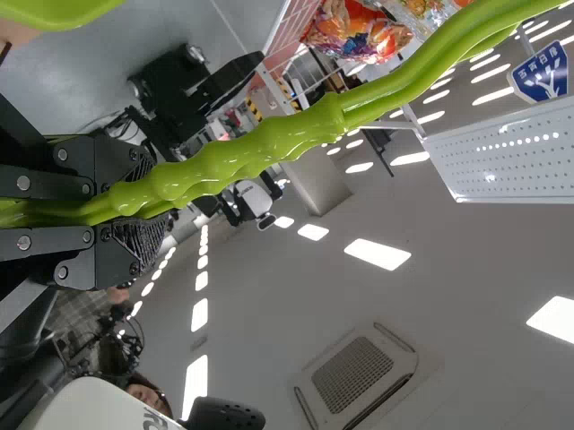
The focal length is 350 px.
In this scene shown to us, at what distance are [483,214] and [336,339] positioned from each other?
1745 millimetres

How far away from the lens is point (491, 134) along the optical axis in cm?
66.8

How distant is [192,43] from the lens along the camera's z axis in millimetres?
2820

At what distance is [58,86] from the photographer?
89.93 inches

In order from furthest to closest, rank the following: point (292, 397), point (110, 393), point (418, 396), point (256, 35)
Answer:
point (292, 397) → point (418, 396) → point (256, 35) → point (110, 393)

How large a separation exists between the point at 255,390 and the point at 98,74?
2702 mm

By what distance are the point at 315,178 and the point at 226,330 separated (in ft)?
9.868

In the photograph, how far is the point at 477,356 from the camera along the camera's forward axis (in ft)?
6.537

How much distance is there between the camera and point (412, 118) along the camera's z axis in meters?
0.833

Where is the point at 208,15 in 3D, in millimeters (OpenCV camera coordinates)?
(-574, -1448, 2577)

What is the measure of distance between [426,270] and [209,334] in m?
2.747

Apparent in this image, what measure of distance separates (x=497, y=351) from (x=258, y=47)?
2075 millimetres

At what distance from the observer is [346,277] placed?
12.007 ft

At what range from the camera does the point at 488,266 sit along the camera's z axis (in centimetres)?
257.6

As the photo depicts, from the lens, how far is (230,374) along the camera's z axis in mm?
3327

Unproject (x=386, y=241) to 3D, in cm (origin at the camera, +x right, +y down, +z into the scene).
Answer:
(108.2, 32.4, 382.6)

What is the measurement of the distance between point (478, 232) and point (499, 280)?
0.690 meters

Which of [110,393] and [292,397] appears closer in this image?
[110,393]

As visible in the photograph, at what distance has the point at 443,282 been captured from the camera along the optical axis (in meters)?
2.718

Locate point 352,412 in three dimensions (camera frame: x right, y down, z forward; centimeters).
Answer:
(40.7, 123.4, 214.2)

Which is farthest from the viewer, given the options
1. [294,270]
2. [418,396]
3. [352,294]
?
[294,270]

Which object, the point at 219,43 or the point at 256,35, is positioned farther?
the point at 219,43

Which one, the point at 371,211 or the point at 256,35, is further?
the point at 371,211
